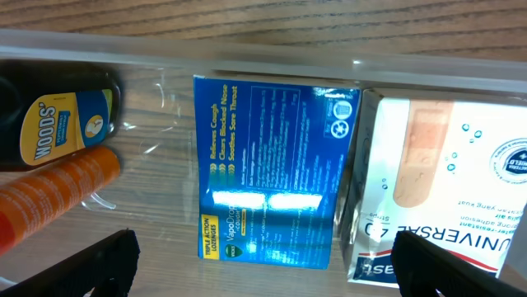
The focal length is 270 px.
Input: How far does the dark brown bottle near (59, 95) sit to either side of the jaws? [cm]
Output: Left: 9.8 centimeters.
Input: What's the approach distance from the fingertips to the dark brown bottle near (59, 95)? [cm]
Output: Approximately 5.5 centimeters.
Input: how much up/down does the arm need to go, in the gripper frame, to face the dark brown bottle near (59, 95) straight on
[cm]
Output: Up: 4.1 centimeters.
